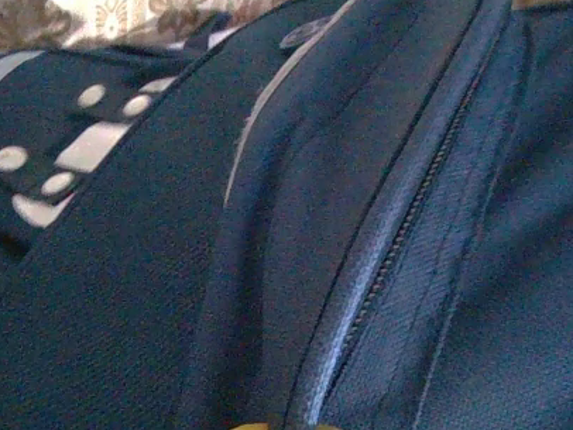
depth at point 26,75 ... 12.9 in
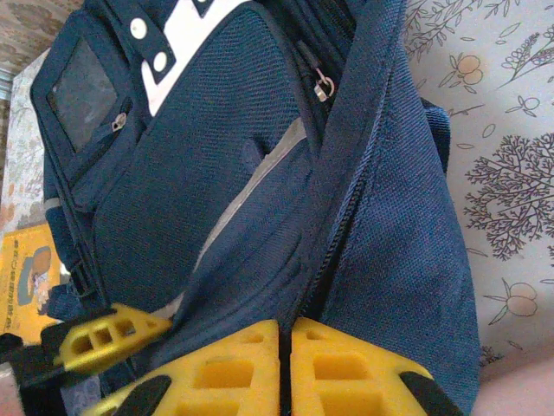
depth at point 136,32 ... 9.9 in
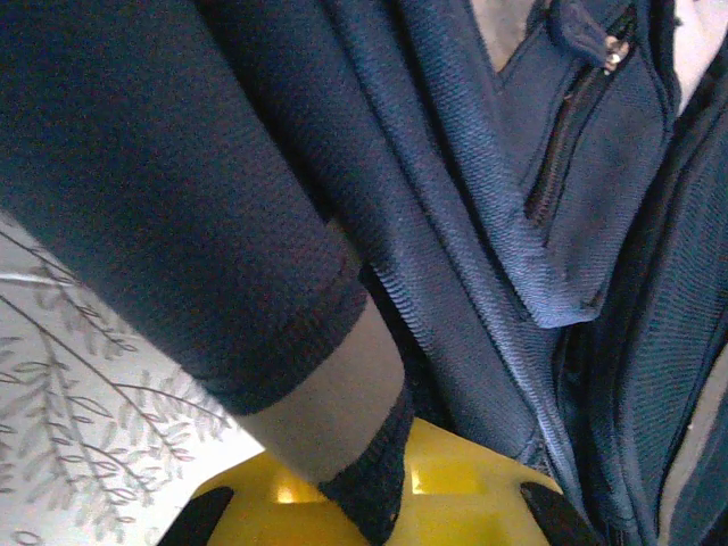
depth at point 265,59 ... 3.3 in
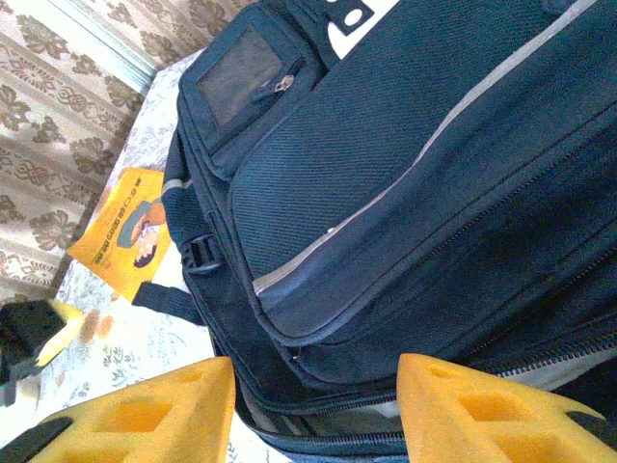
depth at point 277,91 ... 11.8 in
